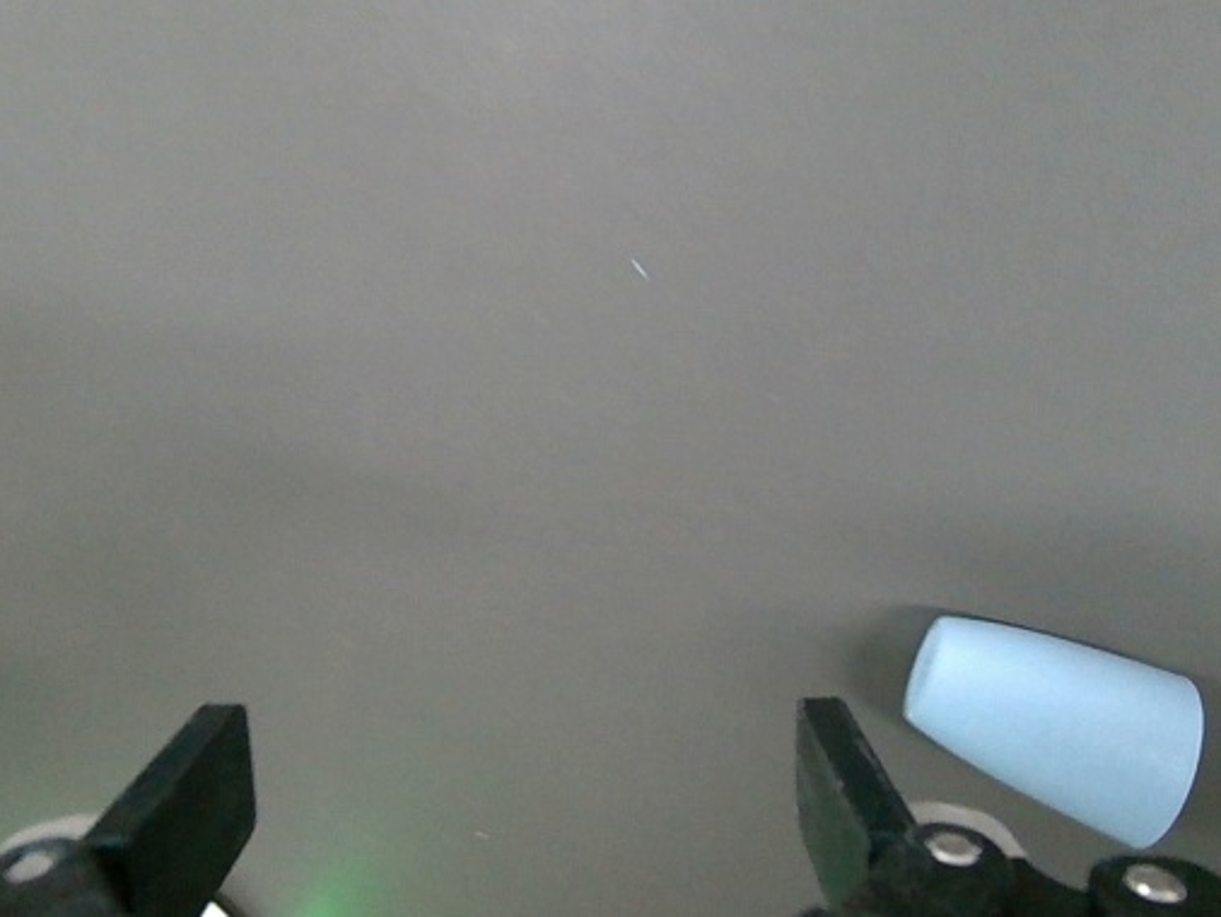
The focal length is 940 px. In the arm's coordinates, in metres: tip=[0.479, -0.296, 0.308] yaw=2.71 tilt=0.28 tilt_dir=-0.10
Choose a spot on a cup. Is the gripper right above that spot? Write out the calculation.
Cup: pixel (1055, 727)
Spot straight below the gripper: (736, 420)
Offset right in the picture: about 0.142 m
Offset up in the picture: about -0.116 m
Picture right, in the arm's axes = (cos(yaw), sin(yaw)) = (cos(2.71), sin(2.71)) = (-0.908, 0.418)
Picture up, in the arm's axes = (-sin(yaw), cos(yaw)) = (-0.418, -0.908)
Move = offset right * picture right + offset up * picture up = 0.142 * (-0.908, 0.418) + (-0.116) * (-0.418, -0.908) = (-0.080, 0.165) m
Goal = tip + move = (0.479, -0.296) + (-0.080, 0.165) = (0.399, -0.131) m
Length of the move = sqrt((-0.080)^2 + 0.165^2) = 0.183 m
Lined up (within 0.02 m)? 0.183 >= 0.02, so no
